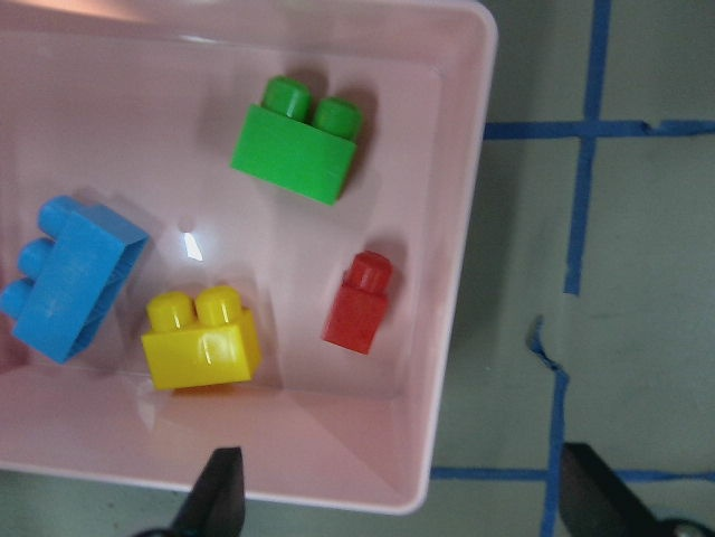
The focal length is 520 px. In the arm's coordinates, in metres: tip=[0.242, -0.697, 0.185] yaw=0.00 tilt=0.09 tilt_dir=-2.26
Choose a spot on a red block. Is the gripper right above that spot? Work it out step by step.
Red block: pixel (359, 310)
Spot straight below the gripper: (396, 311)
Gap right in the picture ≈ -0.022 m
Gap up in the picture ≈ 0.008 m
Picture right, in the arm's axes = (cos(yaw), sin(yaw)) = (cos(0.00), sin(0.00)) = (1.000, 0.000)
Picture up, in the arm's axes = (-sin(yaw), cos(yaw)) = (0.000, 1.000)
Move = gap right × picture right + gap up × picture up = -0.022 × (1.000, 0.000) + 0.008 × (0.000, 1.000) = (-0.022, 0.008) m
Goal = tip + move = (0.242, -0.697) + (-0.022, 0.008) = (0.220, -0.689) m
Length of the move = √((-0.022)² + 0.008²) = 0.023 m
Lined up (within 0.02 m)? 0.023 ≥ 0.02, so no
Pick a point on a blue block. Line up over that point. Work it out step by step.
Blue block: pixel (78, 271)
Spot straight below the gripper: (396, 311)
Gap right in the picture ≈ -0.189 m
Gap up in the picture ≈ 0.034 m
Picture right, in the arm's axes = (cos(yaw), sin(yaw)) = (cos(0.00), sin(0.00)) = (1.000, 0.000)
Picture up, in the arm's axes = (-sin(yaw), cos(yaw)) = (0.000, 1.000)
Move = gap right × picture right + gap up × picture up = -0.189 × (1.000, 0.000) + 0.034 × (0.000, 1.000) = (-0.189, 0.034) m
Goal = tip + move = (0.242, -0.697) + (-0.189, 0.034) = (0.053, -0.663) m
Length of the move = √((-0.189)² + 0.034²) = 0.192 m
Lined up before the move (within 0.02 m)? 0.192 ≥ 0.02, so no
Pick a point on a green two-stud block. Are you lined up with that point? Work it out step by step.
Green two-stud block: pixel (286, 151)
Spot straight below the gripper: (396, 311)
Gap right in the picture ≈ -0.061 m
Gap up in the picture ≈ 0.102 m
Picture right, in the arm's axes = (cos(yaw), sin(yaw)) = (cos(0.00), sin(0.00)) = (1.000, 0.000)
Picture up, in the arm's axes = (-sin(yaw), cos(yaw)) = (0.000, 1.000)
Move = gap right × picture right + gap up × picture up = -0.061 × (1.000, 0.000) + 0.102 × (0.000, 1.000) = (-0.061, 0.102) m
Goal = tip + move = (0.242, -0.697) + (-0.061, 0.102) = (0.181, -0.595) m
Length of the move = √((-0.061)² + 0.102²) = 0.119 m
Lined up (within 0.02 m)? 0.119 ≥ 0.02, so no
